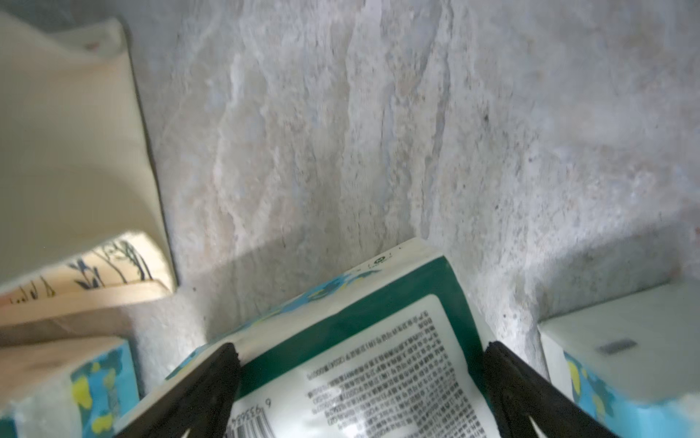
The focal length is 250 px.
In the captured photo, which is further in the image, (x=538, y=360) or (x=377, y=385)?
(x=538, y=360)

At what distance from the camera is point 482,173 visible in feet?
0.462

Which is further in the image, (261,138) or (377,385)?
(261,138)

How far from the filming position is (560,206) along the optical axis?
14.2 cm

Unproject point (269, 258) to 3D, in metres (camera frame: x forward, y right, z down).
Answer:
(0.143, -0.051, 0.023)

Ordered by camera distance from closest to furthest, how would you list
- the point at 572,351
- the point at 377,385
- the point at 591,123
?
the point at 377,385 → the point at 572,351 → the point at 591,123

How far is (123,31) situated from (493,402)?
0.774 ft

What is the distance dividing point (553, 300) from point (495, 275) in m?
0.038

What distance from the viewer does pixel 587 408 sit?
0.364 feet

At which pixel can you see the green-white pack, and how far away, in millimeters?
(359,340), 84 millimeters

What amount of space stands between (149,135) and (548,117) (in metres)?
0.224

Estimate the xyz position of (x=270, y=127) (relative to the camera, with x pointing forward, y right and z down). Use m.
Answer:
(0.137, -0.048, -0.047)

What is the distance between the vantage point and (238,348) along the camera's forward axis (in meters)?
0.092

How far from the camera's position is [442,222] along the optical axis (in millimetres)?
143

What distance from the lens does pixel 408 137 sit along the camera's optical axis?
0.456 ft

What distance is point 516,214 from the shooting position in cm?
14.3

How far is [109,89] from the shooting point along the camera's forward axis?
128 mm

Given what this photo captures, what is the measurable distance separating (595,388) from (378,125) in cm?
14.9
